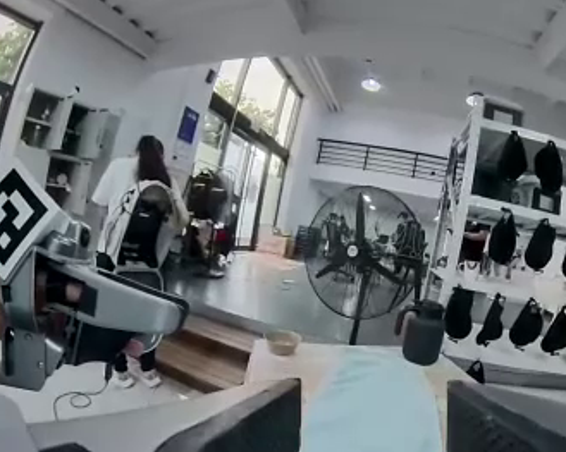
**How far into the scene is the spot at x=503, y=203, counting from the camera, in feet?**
3.2 feet.

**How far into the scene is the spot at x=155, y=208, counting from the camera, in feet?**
5.0 feet.

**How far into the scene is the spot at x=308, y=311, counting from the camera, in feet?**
8.6 feet.

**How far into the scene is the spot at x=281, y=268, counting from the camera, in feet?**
15.5 feet.

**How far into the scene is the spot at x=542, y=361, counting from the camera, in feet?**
2.6 feet.

